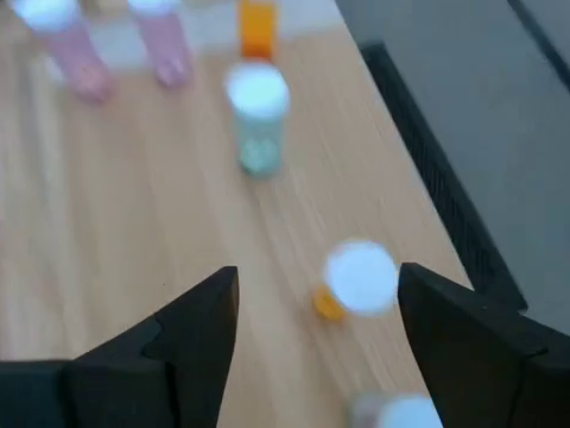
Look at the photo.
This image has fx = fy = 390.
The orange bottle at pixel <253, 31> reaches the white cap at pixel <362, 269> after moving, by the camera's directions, 47 mm right, 129 mm down and 85 mm back.
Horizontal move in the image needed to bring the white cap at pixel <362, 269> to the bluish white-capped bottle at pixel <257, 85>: left.
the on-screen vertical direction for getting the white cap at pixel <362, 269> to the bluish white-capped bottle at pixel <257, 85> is up
